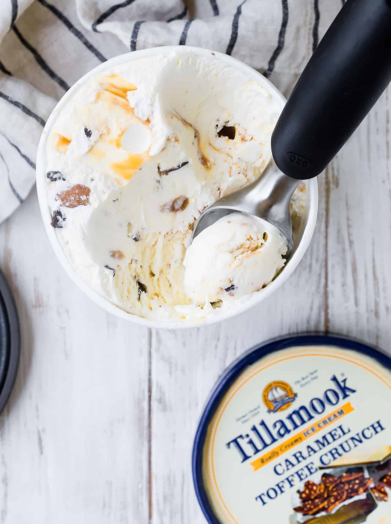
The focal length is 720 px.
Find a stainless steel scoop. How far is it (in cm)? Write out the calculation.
Pixel: (257, 202)
Edge pixels: (195, 222), (294, 191)
Size in pixels = sqrt((294 - 195)**2 + (222 - 191)**2) = 104 px
True size ~ 4.2 cm
Depth = focal length * true size / size in pixels = 720 * 4.2 / 104 = 29.1 cm
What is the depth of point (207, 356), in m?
0.361
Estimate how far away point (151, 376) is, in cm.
36.3
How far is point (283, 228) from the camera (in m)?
0.296
